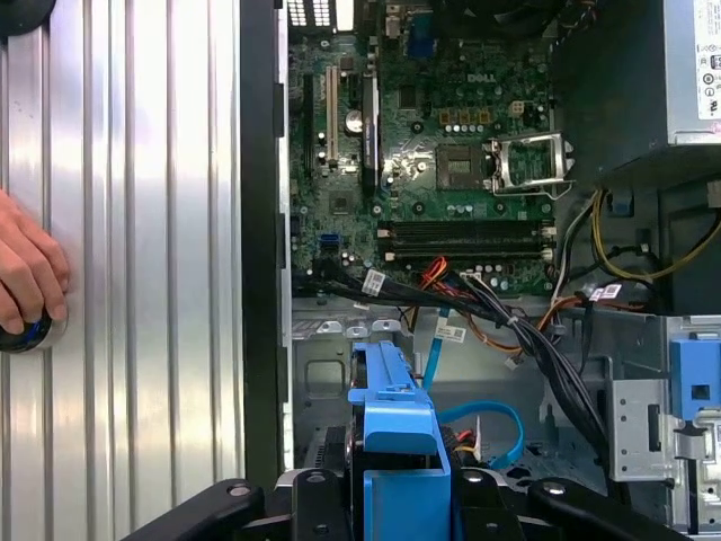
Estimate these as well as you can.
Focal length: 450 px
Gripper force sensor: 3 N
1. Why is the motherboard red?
The motherboard is green, not red.
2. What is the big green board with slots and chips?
A computer motherboard
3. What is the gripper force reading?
The gripper force reading is 3 N.
4. Depth reading at the point @ <23, 338>, in cm? Number only.
38.8
5. How much more depth does the spot at <67, 389> have than the spot at <295, 477>, in cm? Number only.
30.8
6. depth of the spot at <219, 484>
I need it in cm. Number only.
11.1
7. The spot at <633, 54> closer than 60cm to the lens?
Yes.
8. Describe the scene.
An open desktop computer case shows a green motherboard, bundled cables and a metal power supply box. A blue part and black gripper jaws are at the bottom of the view. On the left, a hand rests on a dark round object on a ridged silvery metal surface.
